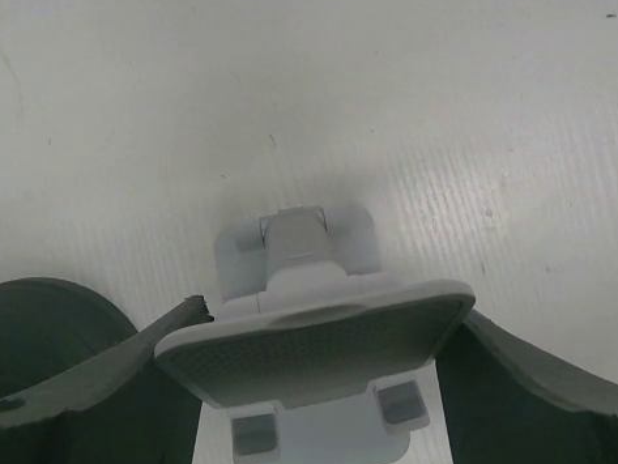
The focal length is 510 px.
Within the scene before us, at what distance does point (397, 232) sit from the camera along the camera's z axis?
0.222m

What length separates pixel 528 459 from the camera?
0.075 meters

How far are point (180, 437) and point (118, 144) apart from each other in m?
0.158

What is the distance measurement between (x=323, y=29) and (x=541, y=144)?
0.107 m

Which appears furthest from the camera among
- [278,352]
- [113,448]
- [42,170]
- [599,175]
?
[42,170]

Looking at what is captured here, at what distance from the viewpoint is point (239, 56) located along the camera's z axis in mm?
229

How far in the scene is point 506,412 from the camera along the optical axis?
0.084 m

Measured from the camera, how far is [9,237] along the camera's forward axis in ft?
0.784

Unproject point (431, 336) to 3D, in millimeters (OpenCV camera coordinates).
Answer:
(27, 23, 111)

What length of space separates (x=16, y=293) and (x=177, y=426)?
152 millimetres

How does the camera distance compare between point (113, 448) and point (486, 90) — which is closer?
point (113, 448)

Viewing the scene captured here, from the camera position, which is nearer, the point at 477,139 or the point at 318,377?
the point at 318,377

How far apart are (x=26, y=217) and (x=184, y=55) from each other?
0.104 metres

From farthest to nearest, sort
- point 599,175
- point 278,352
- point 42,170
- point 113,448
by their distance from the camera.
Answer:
point 42,170 → point 599,175 → point 278,352 → point 113,448

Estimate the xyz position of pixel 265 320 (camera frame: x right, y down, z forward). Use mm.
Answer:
(-8, 16, 93)

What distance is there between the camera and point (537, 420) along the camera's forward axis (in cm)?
7.1

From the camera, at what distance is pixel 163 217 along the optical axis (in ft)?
0.762

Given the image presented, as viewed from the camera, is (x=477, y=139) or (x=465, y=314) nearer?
(x=465, y=314)

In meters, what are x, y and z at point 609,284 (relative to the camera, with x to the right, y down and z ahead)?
(0.130, 0.022, 0.214)

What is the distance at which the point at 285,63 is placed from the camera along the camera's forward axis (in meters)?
0.227

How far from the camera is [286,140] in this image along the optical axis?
227mm

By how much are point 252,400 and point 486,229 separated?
0.136 metres

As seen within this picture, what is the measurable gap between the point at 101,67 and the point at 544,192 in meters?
0.205
